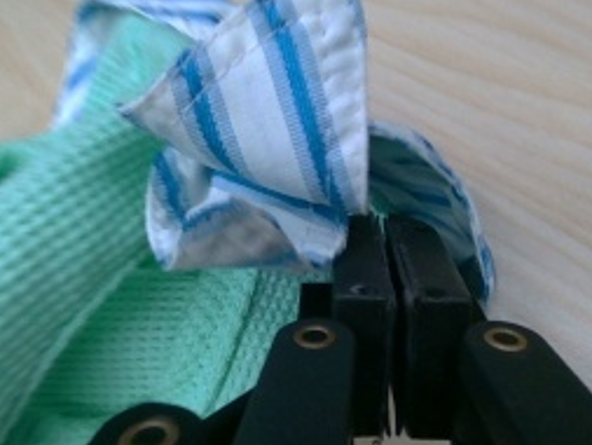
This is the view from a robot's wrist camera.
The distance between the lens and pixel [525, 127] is 138 millimeters.
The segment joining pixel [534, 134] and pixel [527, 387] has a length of 99 millimeters.
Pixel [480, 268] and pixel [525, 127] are 63 millimeters apart.
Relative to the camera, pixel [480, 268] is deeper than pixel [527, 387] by 37 millimeters.
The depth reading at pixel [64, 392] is 100 millimeters.
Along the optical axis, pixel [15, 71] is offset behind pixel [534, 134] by 42 millimeters.
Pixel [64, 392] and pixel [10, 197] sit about 39 millimeters from each other.
